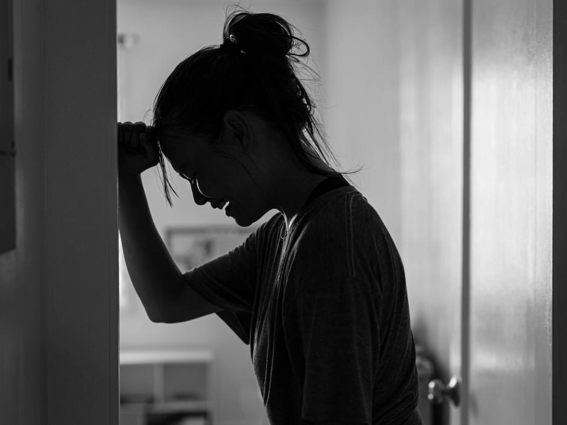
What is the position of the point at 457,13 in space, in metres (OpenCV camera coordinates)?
(0.39, -0.45, 1.48)

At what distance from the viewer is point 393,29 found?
2.15 metres

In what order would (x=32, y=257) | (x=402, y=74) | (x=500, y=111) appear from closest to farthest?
(x=32, y=257)
(x=500, y=111)
(x=402, y=74)

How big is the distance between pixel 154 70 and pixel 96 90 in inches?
123

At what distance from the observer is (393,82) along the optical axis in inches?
84.3

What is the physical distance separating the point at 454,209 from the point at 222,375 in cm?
249

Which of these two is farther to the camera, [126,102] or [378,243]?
[126,102]

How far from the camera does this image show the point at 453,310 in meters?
1.57

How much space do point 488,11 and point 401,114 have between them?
873mm

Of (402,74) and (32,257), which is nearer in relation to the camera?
(32,257)

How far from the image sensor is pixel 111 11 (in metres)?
0.67

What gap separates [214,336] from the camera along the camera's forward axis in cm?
370

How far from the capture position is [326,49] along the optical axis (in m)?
3.58

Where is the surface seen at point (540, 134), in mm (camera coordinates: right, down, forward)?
(362, -111, 931)

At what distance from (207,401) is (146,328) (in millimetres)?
527

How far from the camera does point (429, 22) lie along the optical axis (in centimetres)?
176

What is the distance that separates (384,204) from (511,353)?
132 cm

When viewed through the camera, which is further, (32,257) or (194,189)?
(194,189)

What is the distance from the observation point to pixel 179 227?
3.70 metres

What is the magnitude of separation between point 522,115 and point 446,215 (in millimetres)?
637

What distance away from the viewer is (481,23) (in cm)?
123

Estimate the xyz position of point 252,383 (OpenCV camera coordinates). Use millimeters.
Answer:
(-179, 973, 3755)

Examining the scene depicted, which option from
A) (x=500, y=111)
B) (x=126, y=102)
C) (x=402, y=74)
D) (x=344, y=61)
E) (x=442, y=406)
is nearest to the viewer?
(x=500, y=111)
